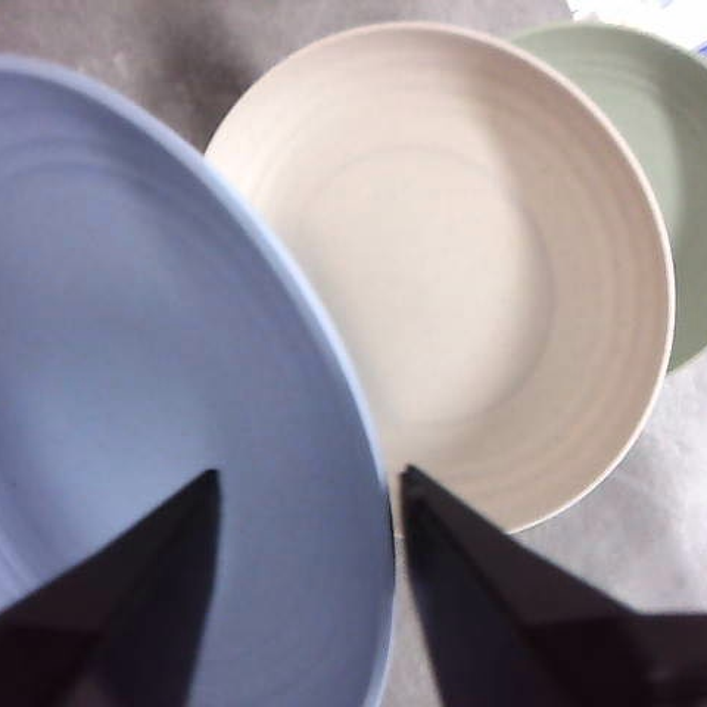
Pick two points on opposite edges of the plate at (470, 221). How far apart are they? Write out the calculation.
True size: about 16.4 cm
Opposite edges: (349, 31), (601, 476)
Size in the image = sqrt((601 - 349)^2 + (476 - 31)^2) = 511 px
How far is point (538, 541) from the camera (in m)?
0.457
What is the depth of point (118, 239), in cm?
14.1
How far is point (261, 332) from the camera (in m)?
0.133
